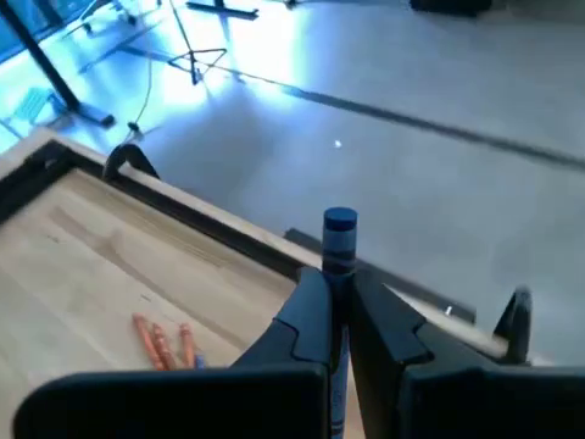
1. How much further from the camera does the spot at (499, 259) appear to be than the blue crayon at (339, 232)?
1307 mm
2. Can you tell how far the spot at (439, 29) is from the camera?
2467 mm
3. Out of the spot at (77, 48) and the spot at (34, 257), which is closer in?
the spot at (34, 257)
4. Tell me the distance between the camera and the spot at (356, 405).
371 mm
